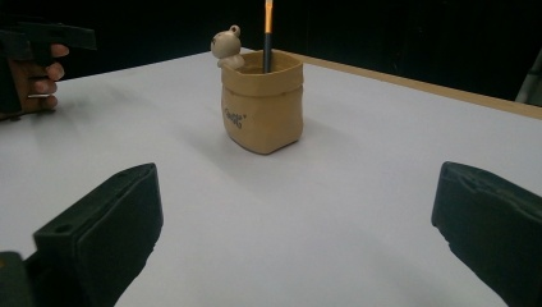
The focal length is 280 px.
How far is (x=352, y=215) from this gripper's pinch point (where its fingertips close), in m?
0.100

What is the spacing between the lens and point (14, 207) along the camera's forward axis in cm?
21.1

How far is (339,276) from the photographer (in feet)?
0.506

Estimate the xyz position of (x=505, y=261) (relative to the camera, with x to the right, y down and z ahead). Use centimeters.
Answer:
(5.7, 2.6, 6.6)

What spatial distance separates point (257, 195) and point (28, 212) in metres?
0.172

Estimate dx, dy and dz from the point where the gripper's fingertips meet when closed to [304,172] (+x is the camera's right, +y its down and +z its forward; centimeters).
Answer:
(2.1, 0.7, 12.4)

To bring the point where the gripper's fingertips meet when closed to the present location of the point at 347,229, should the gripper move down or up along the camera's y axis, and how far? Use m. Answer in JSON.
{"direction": "down", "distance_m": 0.041}

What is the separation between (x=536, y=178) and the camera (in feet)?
0.725

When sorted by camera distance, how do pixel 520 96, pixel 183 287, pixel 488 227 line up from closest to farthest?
pixel 488 227, pixel 183 287, pixel 520 96

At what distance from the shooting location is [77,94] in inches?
16.84

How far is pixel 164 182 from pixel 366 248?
0.164 m

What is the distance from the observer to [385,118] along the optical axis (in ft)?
1.046

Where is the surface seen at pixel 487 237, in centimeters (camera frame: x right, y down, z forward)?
(5.5, 2.1, 7.0)

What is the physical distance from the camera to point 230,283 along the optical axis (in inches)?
6.04

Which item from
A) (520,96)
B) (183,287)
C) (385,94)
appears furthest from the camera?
(520,96)

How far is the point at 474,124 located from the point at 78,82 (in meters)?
0.593

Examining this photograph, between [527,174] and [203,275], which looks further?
[527,174]

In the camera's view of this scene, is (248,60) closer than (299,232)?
No

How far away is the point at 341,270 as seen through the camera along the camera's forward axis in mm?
158

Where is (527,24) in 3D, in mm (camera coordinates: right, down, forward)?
(1340, -674, 1441)

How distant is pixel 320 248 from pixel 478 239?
108 millimetres

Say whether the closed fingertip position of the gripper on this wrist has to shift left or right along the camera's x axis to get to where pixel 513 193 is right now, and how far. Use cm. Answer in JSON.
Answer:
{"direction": "right", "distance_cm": 5.0}

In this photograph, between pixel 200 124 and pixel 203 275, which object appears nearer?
pixel 203 275

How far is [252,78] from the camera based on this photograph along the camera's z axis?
0.222m

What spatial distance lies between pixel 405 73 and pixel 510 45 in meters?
0.629

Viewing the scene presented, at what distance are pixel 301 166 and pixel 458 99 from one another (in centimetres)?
26.8

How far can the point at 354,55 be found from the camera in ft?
5.036
